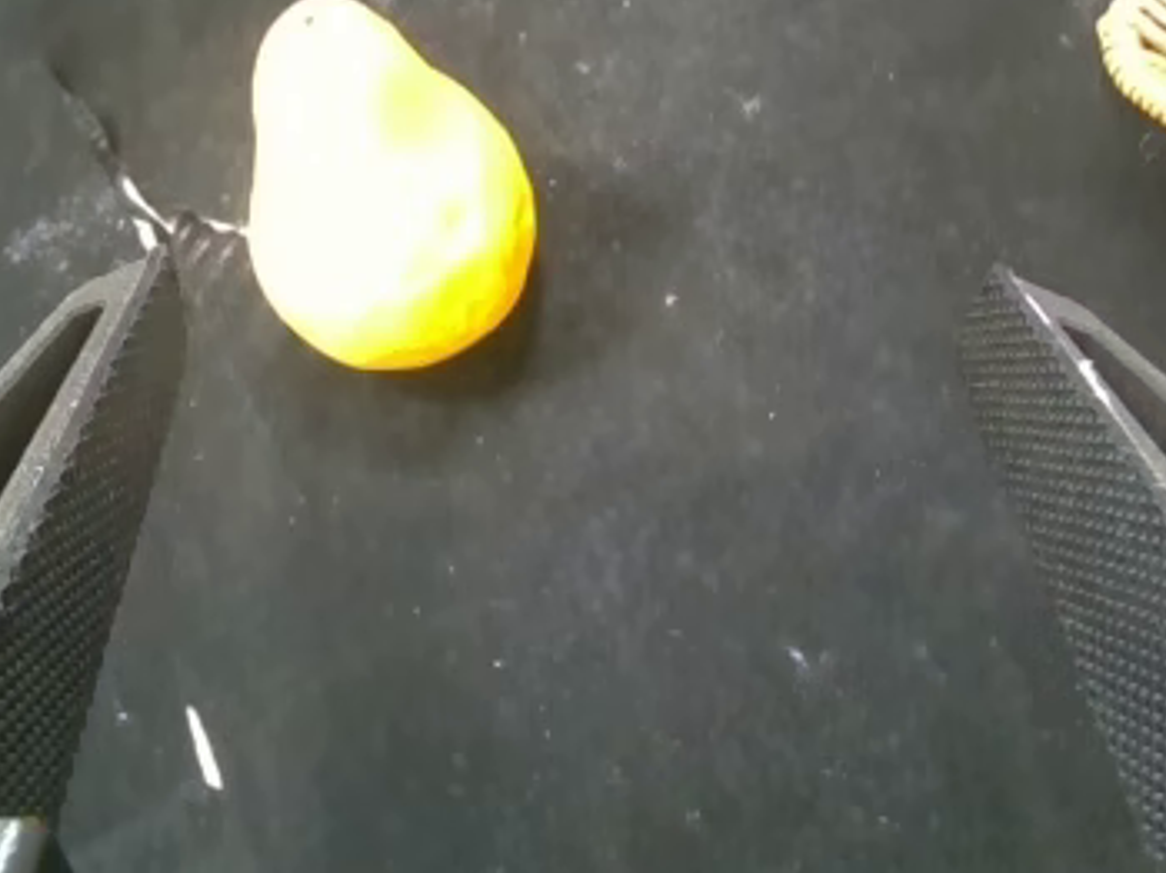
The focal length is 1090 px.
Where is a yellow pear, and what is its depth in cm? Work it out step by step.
Location: (391, 204)
Edge pixels: (385, 369), (400, 36)
Apparent size = √((400 - 385)² + (369 - 36)²) = 333 px
True size ≈ 7.5 cm
Depth = focal length × true size / apparent size = 1090 × 7.5 / 333 = 24.5 cm
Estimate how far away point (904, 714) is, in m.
0.211
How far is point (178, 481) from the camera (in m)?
0.283
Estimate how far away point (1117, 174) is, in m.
0.248
